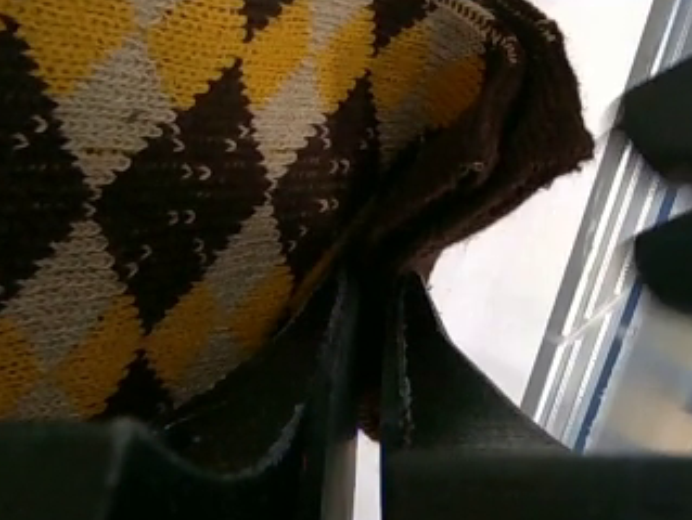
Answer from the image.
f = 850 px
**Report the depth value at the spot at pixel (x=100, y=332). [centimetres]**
About 10.5cm

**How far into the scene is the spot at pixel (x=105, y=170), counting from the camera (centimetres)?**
About 9.4cm

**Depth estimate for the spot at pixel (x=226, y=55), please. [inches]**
About 3.9in

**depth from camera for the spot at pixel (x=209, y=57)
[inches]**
About 3.9in

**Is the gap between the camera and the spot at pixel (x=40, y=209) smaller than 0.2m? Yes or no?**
Yes

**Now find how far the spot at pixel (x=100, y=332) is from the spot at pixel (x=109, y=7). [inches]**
About 1.5in

